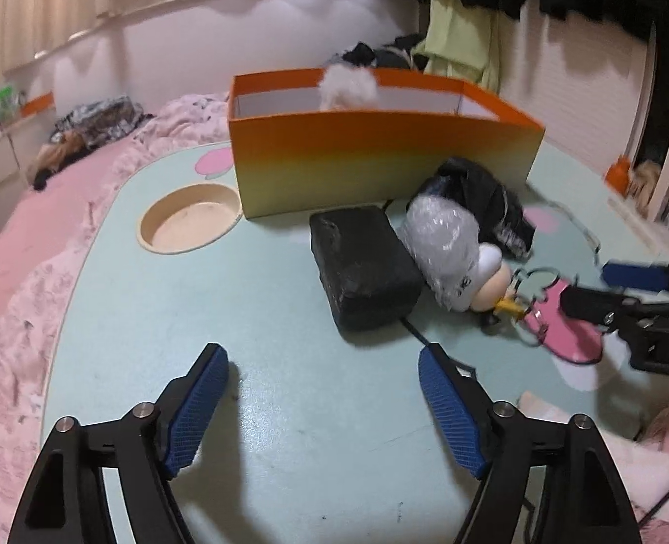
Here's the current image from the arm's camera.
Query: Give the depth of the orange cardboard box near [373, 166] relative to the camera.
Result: I'd say 17.5 cm.
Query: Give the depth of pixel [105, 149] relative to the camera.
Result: I'd say 86.4 cm.
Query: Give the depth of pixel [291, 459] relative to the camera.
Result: I'd say 9.3 cm.
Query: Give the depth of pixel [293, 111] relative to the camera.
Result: I'd say 24.6 cm.
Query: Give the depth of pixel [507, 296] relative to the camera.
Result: I'd say 12.2 cm.
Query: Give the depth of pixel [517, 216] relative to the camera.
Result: I'd say 16.0 cm.
